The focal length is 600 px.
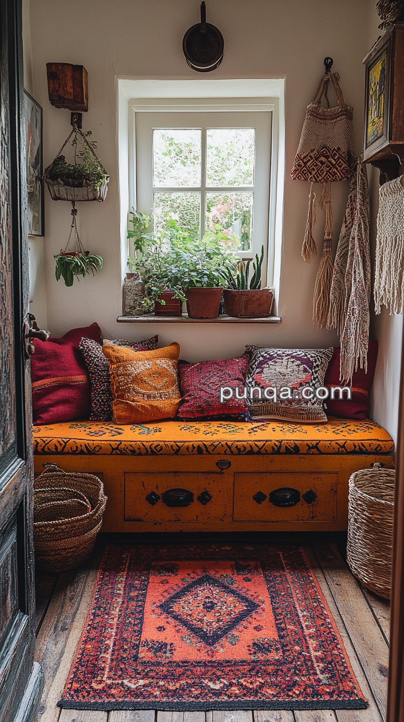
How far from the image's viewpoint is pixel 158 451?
2660 millimetres

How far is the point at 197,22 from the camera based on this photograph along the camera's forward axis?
3.00 meters

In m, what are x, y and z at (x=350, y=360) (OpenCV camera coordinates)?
(0.72, 0.00, 2.90)

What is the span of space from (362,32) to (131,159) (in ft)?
4.50

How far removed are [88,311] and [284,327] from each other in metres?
1.08

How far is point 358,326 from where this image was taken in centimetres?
287

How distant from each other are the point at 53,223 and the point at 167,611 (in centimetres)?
202

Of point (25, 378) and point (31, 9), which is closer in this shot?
point (25, 378)

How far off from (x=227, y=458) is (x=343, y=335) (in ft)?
2.79

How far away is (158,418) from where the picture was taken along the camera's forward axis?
294cm

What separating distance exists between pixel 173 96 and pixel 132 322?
1.28m

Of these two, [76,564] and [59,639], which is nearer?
[59,639]

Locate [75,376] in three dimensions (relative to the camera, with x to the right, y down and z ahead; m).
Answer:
(-0.62, 0.07, 2.93)

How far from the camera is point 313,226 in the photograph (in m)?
3.15

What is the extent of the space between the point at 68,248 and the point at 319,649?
226cm

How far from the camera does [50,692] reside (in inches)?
72.6

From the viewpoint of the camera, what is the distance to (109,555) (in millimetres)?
2648

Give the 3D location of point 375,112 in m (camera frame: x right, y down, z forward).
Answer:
(0.68, -0.97, 2.33)

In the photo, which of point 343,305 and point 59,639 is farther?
point 343,305

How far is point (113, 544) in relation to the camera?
2746 mm

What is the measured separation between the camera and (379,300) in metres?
2.57

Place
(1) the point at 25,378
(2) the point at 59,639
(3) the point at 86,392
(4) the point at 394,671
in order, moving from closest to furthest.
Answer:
1. (4) the point at 394,671
2. (1) the point at 25,378
3. (2) the point at 59,639
4. (3) the point at 86,392

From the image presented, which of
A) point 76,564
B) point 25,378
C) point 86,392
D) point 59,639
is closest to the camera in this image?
point 25,378
